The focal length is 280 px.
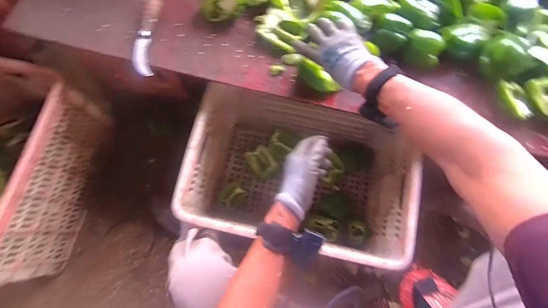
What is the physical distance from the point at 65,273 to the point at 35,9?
2.759 ft

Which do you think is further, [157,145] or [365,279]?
[157,145]

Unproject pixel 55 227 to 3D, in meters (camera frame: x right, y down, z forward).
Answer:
(-0.683, 0.231, 0.887)

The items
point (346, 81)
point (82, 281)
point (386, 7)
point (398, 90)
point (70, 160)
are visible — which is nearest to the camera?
point (398, 90)

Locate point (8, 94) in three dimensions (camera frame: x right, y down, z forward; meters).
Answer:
(-1.055, -0.237, 1.124)

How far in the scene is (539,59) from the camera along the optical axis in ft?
2.114

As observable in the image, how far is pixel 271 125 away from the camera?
0.941 meters

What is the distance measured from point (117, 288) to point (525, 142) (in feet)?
4.078

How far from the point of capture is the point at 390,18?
633 mm

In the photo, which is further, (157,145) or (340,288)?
(157,145)

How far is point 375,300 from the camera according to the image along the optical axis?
913mm

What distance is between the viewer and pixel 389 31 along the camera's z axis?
0.639m

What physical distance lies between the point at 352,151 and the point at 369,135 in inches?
6.80

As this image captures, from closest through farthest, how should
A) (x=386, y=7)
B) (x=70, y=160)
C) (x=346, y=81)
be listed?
1. (x=346, y=81)
2. (x=386, y=7)
3. (x=70, y=160)

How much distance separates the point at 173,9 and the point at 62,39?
0.869ft

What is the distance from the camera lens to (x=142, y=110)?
1.056 meters

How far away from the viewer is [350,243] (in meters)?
0.890

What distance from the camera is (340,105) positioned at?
63.4 centimetres

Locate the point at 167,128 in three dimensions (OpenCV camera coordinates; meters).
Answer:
(-0.425, -0.102, 1.123)

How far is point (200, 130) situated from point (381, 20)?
0.496 m

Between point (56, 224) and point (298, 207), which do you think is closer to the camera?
point (298, 207)

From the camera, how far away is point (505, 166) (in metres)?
0.286

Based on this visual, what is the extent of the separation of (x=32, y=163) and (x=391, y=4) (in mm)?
965
